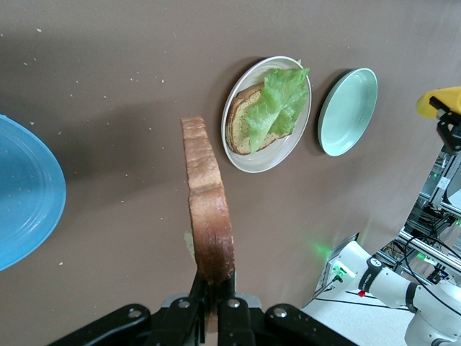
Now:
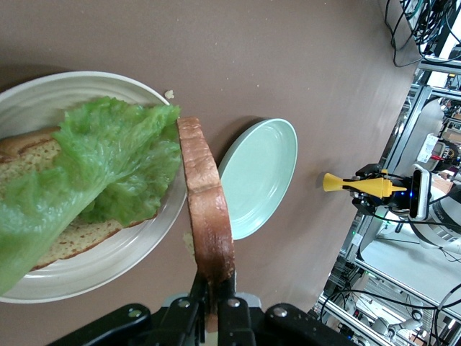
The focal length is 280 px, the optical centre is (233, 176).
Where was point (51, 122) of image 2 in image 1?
[254, 82]
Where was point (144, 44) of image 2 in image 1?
[289, 36]
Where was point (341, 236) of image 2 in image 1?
[423, 173]
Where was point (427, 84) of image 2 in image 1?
out of view
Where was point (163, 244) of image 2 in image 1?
[290, 155]
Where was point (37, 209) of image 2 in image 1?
[259, 120]
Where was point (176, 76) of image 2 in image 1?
[302, 50]
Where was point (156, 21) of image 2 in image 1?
[295, 23]
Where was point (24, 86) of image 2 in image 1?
[253, 68]
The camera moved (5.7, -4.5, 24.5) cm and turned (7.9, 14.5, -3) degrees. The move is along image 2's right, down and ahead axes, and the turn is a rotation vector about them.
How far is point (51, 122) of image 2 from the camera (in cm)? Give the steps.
Same point in image 1: (254, 82)
Lens distortion: small
Corrected for the turn = (254, 82) rotated by (-7.9, -14.5, 3) degrees = (187, 122)
Parallax in x = 187 - 51 = 136 px
Pixels from centre = 187 - 233 = -46 px
Depth = (focal length × move right - pixels from centre × move ahead) / parallax = (280 × 5.7 - (-46) × 24.5) / 136 = (1596 - (-1127)) / 136 = 2723 / 136 = 20.0 cm
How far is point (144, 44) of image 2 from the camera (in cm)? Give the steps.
Same point in image 1: (289, 36)
Lens distortion: small
Corrected for the turn = (289, 36) rotated by (-7.9, -14.5, 3) degrees = (222, 85)
Parallax in x = 222 - 144 = 78 px
Pixels from centre = 222 - 233 = -11 px
Depth = (focal length × move right - pixels from centre × move ahead) / parallax = (280 × 5.7 - (-11) × 24.5) / 78 = (1596 - (-269.5)) / 78 = 1865.5 / 78 = 23.9 cm
